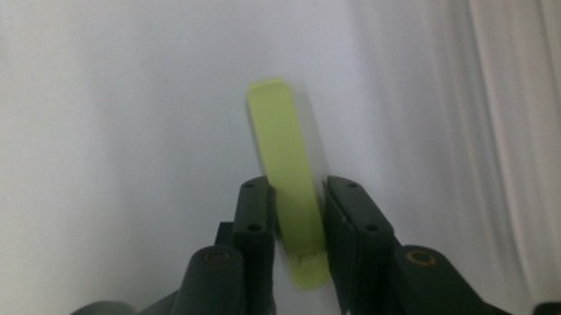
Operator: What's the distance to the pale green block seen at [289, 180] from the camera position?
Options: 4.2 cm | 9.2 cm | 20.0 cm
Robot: 9.2 cm
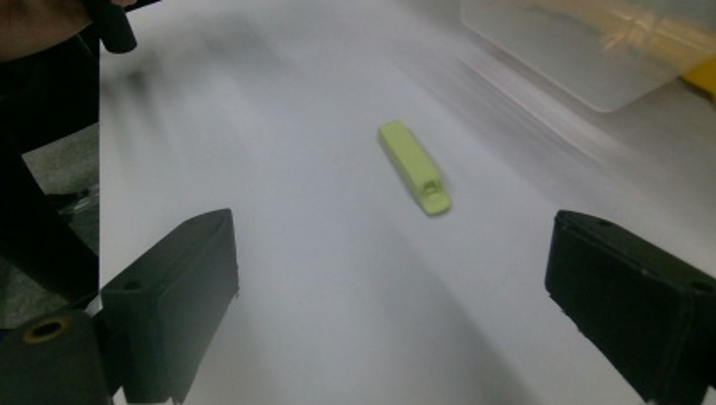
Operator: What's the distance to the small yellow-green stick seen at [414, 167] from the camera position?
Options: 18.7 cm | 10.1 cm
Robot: 18.7 cm
